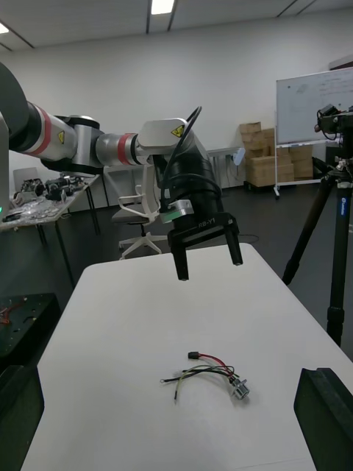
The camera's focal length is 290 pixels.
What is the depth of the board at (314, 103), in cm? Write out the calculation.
Actual span ≈ 90.5 cm
Endpoints: (311, 75), (318, 140)
Span in the image = √((318 − 311)² + (140 − 75)²) = 65 px
Depth = focal length × actual span ÷ span in the image = 290 × 90.5 ÷ 65 = 403.8 cm
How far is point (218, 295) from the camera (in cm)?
91.8
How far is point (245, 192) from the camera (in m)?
5.079
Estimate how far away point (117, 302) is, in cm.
96.4
